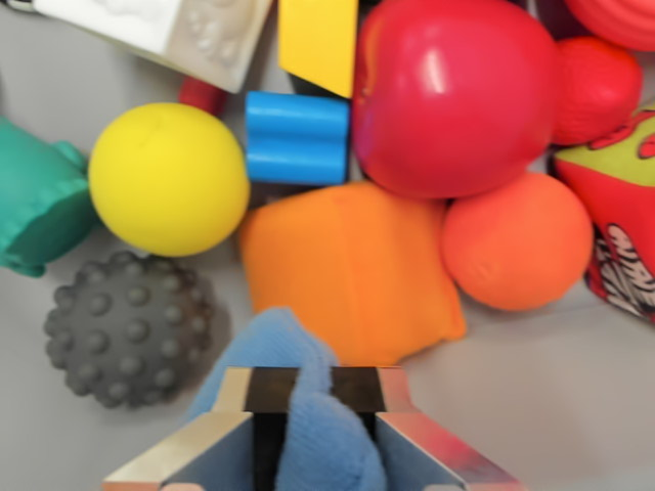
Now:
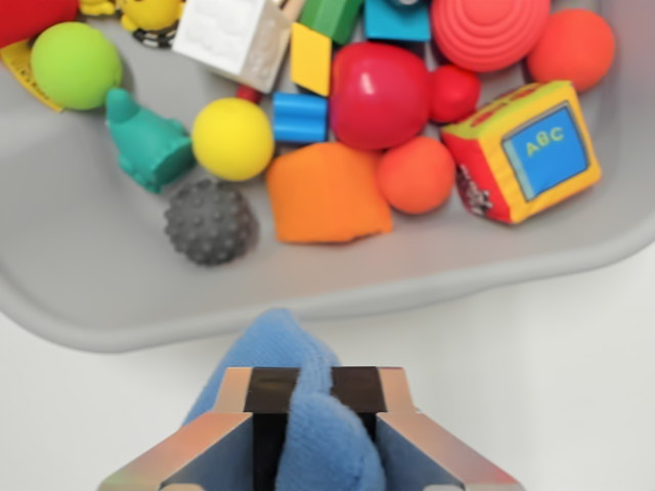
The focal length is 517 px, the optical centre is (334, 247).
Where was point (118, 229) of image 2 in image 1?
out of view
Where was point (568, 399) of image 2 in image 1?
out of view
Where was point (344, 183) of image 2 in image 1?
[380, 259]
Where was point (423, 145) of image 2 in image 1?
[534, 190]
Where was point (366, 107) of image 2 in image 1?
[432, 118]
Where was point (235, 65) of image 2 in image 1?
[158, 33]
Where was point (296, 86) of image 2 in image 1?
[290, 79]
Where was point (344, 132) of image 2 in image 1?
[384, 166]
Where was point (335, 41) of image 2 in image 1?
out of view
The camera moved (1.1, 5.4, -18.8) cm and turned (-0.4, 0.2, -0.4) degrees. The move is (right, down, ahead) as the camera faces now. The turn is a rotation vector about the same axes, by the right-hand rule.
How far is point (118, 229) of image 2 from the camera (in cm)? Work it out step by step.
Match in image 1: out of view, so can't triangulate
Estimated depth: about 42.1 cm
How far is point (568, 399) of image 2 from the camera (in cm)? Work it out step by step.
Match in image 1: out of view, so can't triangulate
Estimated depth: about 51.8 cm
